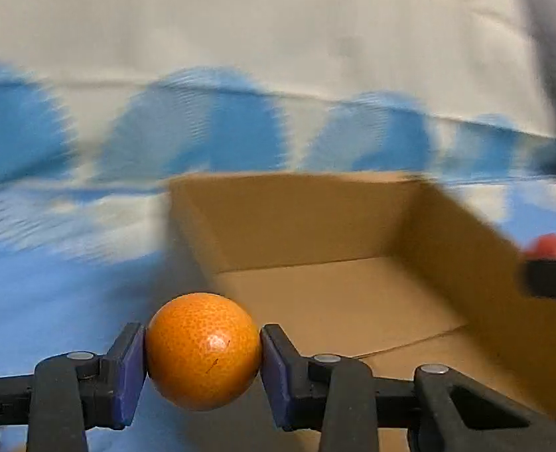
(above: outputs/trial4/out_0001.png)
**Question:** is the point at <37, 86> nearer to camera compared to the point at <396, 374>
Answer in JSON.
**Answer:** {"estimate": false}

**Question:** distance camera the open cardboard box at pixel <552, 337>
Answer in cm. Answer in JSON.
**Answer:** {"estimate_cm": 37.2}

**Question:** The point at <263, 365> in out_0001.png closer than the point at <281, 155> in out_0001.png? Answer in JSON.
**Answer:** {"estimate": true}

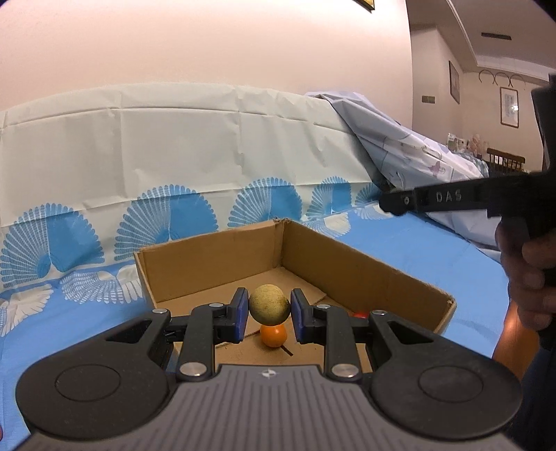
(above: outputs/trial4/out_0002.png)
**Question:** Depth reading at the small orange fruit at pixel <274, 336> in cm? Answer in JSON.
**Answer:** {"estimate_cm": 32.0}

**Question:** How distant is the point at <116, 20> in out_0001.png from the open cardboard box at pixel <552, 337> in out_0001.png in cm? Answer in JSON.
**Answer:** {"estimate_cm": 56.8}

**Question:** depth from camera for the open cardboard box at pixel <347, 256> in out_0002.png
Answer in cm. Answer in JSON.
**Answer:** {"estimate_cm": 38.9}

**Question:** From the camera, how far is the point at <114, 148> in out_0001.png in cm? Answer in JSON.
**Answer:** {"estimate_cm": 57.3}

